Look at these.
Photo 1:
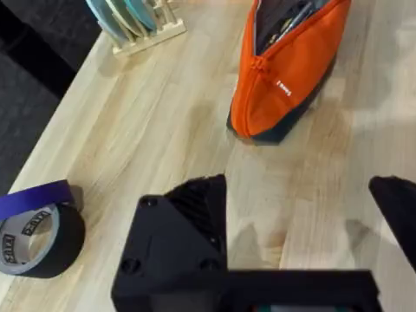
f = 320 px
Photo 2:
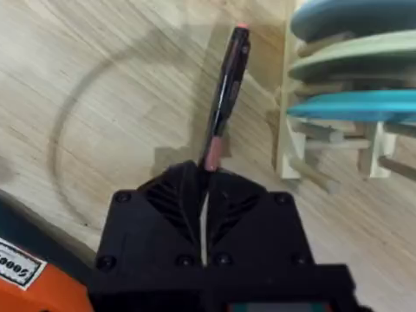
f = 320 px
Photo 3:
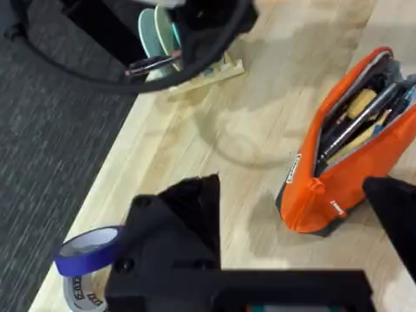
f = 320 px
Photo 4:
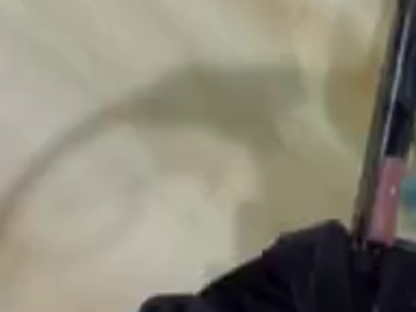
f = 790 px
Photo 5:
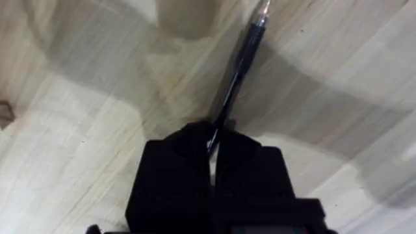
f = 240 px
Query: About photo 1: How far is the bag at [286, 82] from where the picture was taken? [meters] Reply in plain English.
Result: Around 0.347 meters.
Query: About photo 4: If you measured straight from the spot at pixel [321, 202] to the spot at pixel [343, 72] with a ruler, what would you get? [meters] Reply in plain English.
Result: Estimated: 0.055 meters.
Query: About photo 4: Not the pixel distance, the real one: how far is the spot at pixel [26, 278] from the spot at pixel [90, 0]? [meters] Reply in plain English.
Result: Looks like 0.111 meters.
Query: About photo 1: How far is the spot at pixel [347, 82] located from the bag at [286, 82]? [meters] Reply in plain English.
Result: That's roughly 0.107 meters.
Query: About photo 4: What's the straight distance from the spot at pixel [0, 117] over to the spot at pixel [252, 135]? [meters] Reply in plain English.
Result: roughly 0.096 meters
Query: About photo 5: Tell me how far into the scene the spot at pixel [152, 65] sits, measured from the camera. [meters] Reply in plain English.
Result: It's roughly 0.173 meters from the lens.
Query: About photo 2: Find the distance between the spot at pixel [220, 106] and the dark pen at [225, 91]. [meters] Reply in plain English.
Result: Estimated: 0.009 meters.
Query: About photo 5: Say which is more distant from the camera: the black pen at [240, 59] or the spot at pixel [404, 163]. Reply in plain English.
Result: The spot at pixel [404, 163] is deeper.
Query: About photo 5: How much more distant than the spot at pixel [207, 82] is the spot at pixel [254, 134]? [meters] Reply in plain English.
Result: Just about 0.031 meters.
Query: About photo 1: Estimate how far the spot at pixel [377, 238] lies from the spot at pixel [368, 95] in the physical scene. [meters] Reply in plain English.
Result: They're about 0.176 meters apart.
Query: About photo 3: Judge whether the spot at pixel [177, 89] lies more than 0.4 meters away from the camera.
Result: yes
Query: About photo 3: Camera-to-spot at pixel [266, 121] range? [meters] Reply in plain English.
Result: Looks like 0.453 meters.
